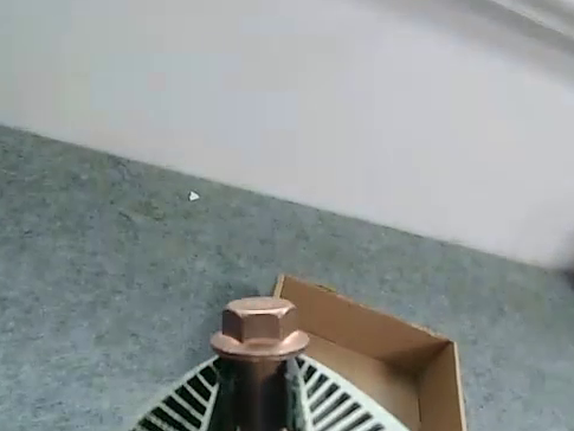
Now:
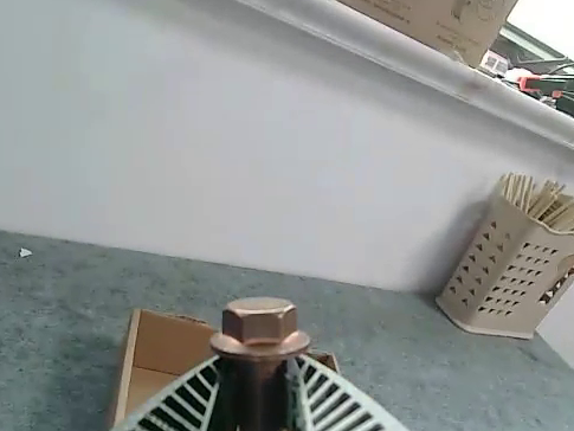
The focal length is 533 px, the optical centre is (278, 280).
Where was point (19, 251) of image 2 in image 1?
[189, 194]
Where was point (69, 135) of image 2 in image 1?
[243, 94]
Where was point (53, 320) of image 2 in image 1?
[211, 265]
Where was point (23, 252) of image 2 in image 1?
[192, 196]
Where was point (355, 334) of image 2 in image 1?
[485, 312]
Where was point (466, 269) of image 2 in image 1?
out of view
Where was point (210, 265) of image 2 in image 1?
[352, 222]
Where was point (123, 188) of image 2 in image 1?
[284, 145]
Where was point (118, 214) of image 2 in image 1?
[276, 168]
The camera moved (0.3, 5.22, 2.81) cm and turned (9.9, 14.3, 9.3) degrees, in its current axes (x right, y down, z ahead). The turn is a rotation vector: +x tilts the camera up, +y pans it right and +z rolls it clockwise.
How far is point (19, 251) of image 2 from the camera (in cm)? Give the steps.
Same point in image 1: (189, 194)
Lens distortion: small
Corrected for the turn = (189, 194) rotated by (-9.9, -14.3, -9.3) degrees = (39, 312)
Parallax in y = 312 - 251 = 61 px
Pixels from centre = 312 - 280 = 32 px
Depth = (focal length * move down - pixels from centre * move ahead) / parallax = (533 * 5.22 - 32 * 2.81) / 61 = (2782.26 - 89.92) / 61 = 2692.34 / 61 = 44.1 cm
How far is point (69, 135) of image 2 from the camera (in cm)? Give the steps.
Same point in image 1: (243, 94)
Lens distortion: small
Corrected for the turn = (243, 94) rotated by (-9.9, -14.3, -9.3) degrees = (86, 204)
Parallax in y = 204 - 135 = 69 px
Pixels from centre = 204 - 280 = -76 px
Depth = (focal length * move down - pixels from centre * move ahead) / parallax = (533 * 5.22 - (-76) * 2.81) / 69 = (2782.26 - (-213.56)) / 69 = 2995.82 / 69 = 43.4 cm
